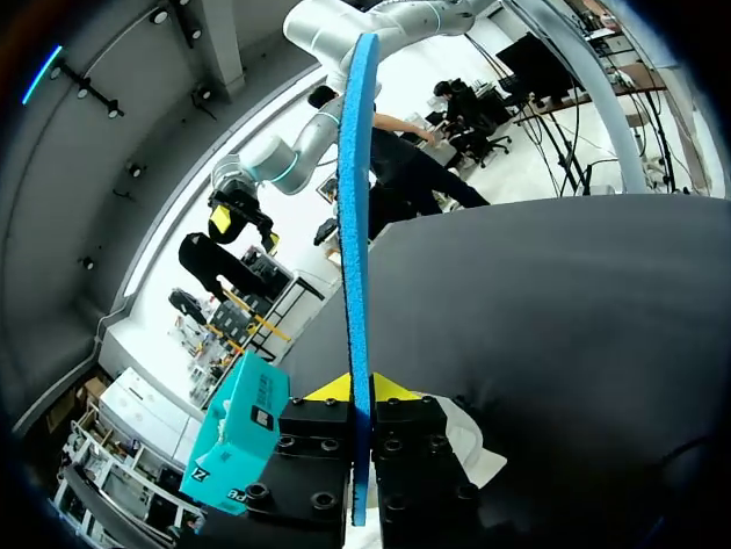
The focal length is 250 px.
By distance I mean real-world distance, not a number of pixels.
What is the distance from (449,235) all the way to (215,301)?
127.15 inches

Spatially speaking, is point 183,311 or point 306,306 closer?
point 183,311

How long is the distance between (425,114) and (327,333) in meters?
3.994

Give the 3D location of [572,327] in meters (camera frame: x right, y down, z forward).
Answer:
(0.218, 0.054, 0.184)

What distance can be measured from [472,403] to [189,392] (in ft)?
11.941

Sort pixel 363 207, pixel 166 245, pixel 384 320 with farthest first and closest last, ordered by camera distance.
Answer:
pixel 166 245
pixel 384 320
pixel 363 207

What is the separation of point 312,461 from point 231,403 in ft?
1.559

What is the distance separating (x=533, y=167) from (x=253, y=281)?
291.3 cm

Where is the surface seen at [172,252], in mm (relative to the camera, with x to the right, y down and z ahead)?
(-2667, -327, 2611)

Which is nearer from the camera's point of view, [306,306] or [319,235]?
[319,235]

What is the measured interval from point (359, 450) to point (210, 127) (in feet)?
11.577

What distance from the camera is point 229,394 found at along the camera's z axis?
2.140 feet

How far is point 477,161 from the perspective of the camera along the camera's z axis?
2.922 m

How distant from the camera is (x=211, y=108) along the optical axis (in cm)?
217.9

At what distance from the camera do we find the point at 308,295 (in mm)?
3228

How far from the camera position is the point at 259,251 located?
2633mm

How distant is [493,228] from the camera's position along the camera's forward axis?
1.390 feet

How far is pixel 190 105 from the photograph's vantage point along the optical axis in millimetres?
1933

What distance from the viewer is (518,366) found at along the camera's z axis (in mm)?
214

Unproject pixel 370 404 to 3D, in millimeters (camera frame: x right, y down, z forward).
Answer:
(2, 49, 84)

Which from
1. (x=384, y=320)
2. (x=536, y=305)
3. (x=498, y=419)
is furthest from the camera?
(x=384, y=320)

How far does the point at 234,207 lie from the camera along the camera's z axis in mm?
376

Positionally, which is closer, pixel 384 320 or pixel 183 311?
pixel 384 320
